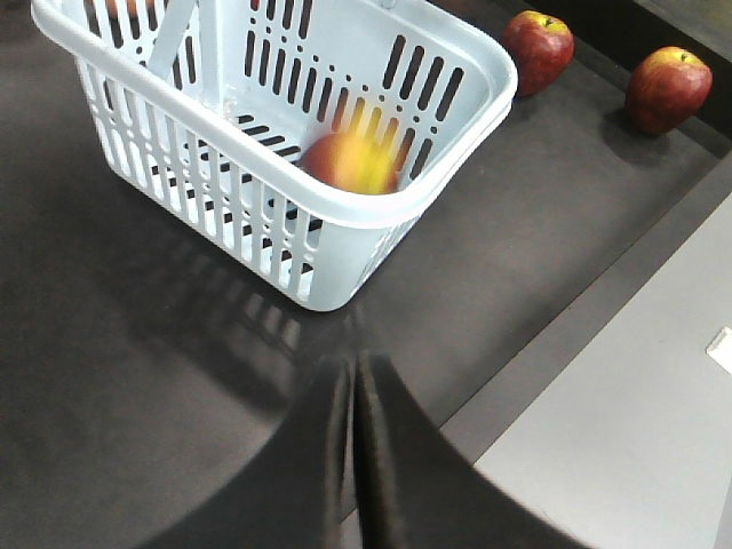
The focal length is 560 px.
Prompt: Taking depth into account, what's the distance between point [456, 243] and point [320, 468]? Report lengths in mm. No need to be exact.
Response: about 400 mm

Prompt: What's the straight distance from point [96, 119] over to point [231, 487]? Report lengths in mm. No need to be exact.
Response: about 356 mm

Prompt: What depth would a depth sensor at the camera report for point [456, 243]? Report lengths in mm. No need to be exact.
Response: about 462 mm

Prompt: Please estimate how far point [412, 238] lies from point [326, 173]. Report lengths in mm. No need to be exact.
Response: about 112 mm

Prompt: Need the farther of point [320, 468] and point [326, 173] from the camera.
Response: point [326, 173]

